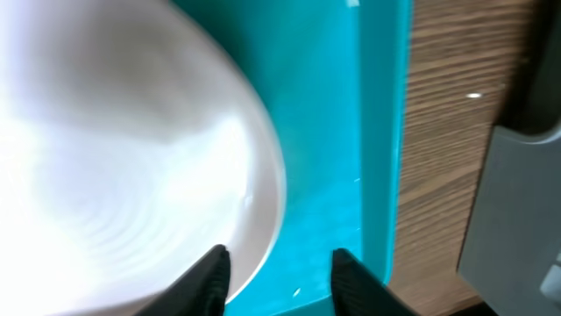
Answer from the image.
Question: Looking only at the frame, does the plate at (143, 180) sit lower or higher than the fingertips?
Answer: In the frame, the plate at (143, 180) appears higher than the fingertips.

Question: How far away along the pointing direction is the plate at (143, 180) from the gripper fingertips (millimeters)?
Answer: 38mm along the approach axis.

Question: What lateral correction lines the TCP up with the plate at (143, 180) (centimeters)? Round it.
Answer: 6cm to the left, approximately.

